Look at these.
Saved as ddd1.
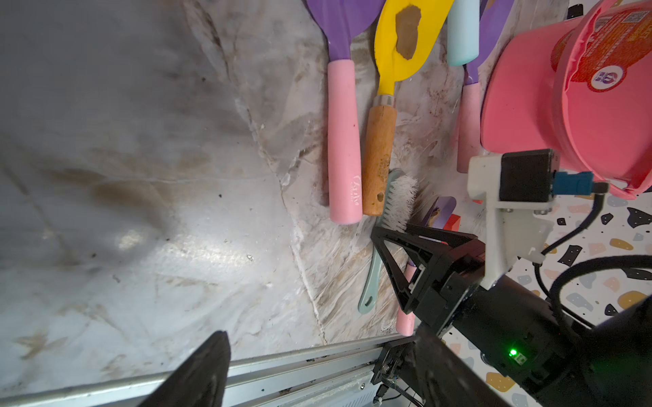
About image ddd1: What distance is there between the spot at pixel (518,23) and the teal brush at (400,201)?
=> ~12.7 inches
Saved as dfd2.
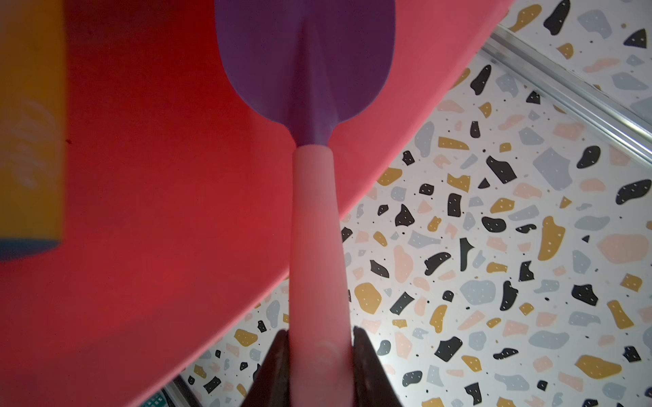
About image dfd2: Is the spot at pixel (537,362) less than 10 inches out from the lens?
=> no
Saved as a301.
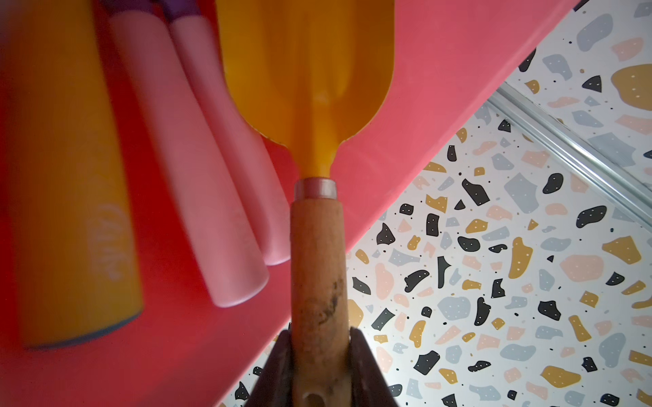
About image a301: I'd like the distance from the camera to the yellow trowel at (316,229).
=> ~3.2 inches
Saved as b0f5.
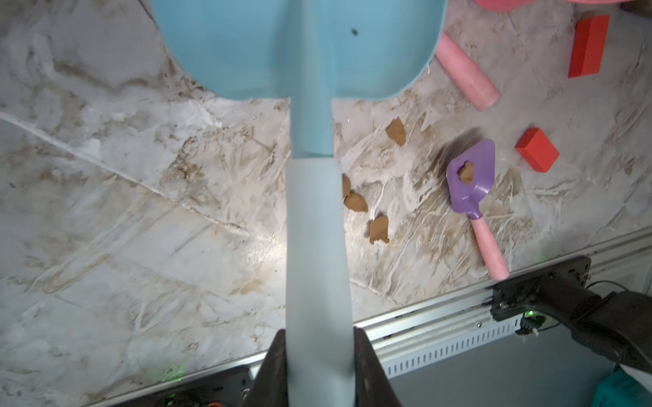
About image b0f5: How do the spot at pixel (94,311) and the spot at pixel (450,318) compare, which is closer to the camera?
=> the spot at pixel (94,311)
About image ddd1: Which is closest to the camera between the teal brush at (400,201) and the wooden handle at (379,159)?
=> the wooden handle
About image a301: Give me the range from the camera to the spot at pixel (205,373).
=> ~3.6 inches
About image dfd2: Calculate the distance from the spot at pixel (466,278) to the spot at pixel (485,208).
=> ~5.2 inches
